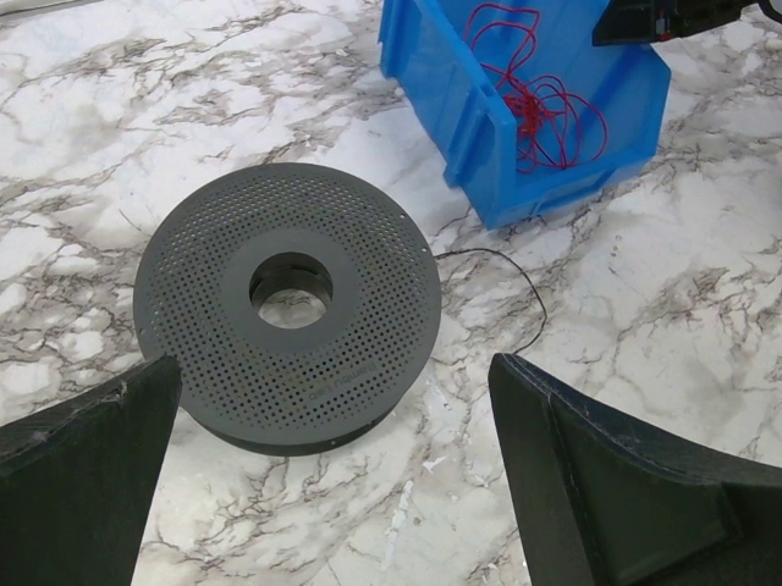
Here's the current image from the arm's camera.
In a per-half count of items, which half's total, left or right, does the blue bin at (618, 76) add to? right
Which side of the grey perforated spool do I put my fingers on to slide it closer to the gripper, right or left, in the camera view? left
